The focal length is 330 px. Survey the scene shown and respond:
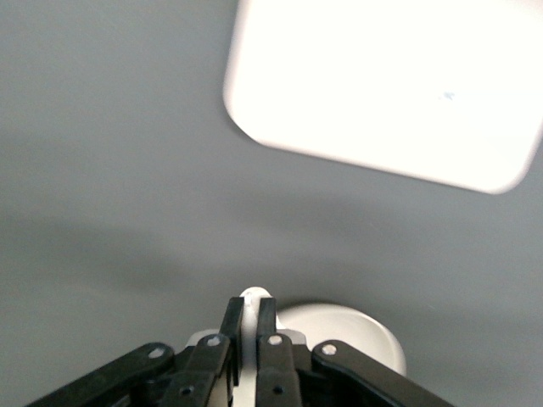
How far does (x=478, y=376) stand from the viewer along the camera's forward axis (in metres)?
0.442

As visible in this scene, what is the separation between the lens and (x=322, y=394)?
109 millimetres

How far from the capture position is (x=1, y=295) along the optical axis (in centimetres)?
32.3

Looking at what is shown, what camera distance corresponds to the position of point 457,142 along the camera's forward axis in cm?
32.7

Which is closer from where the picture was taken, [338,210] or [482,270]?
[338,210]

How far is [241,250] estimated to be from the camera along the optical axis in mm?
343

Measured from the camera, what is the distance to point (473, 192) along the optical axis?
0.356m

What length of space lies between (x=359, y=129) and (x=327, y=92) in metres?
0.046

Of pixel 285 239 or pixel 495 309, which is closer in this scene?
pixel 285 239

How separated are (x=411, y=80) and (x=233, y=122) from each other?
169 millimetres

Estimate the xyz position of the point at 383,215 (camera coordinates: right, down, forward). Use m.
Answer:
(0.117, 0.009, 0.352)

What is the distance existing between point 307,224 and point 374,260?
3.58 inches

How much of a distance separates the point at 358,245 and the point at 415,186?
87mm

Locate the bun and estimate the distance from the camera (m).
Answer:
(254, 296), 0.160 m

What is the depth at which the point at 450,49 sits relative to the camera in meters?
0.297

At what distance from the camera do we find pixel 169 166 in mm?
308

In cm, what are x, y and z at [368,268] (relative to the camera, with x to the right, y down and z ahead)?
(10.6, 6.9, 36.9)

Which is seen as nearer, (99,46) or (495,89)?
(99,46)
